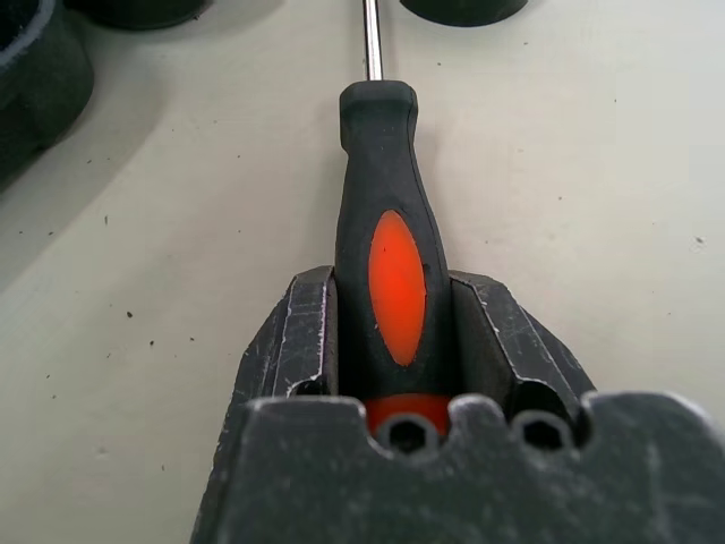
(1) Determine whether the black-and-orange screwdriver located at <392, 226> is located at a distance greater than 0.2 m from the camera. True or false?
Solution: False
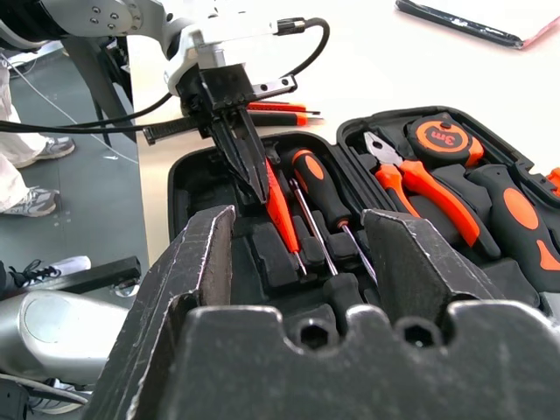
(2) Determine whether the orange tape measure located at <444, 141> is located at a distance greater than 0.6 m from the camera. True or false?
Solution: False
